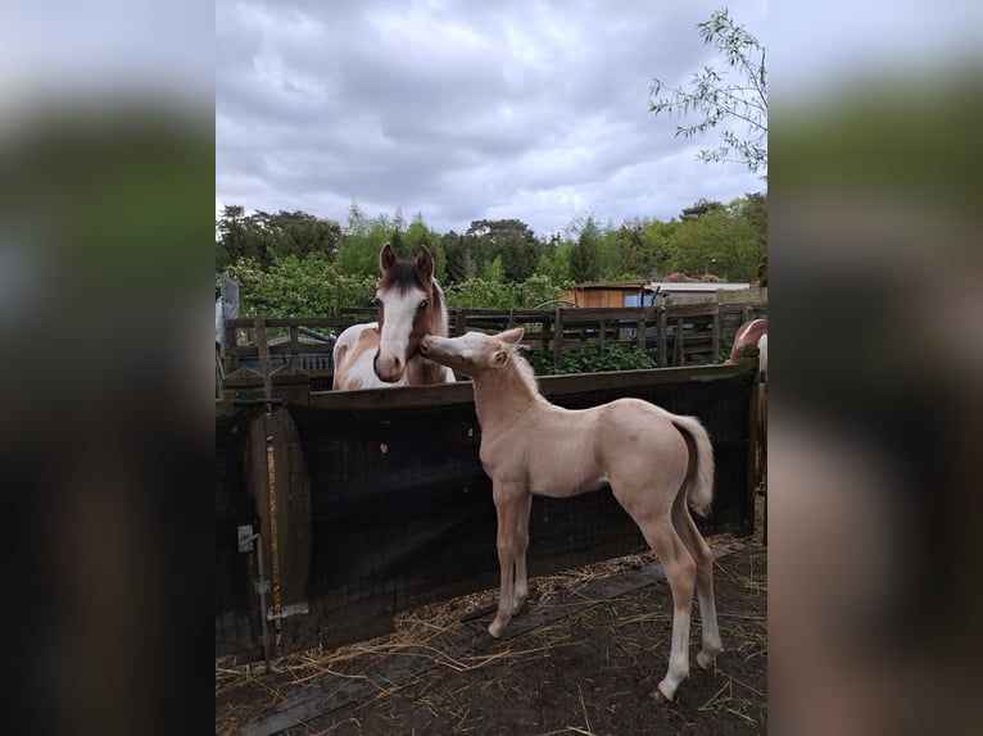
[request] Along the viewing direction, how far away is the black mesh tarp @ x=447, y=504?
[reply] ~107.3 inches
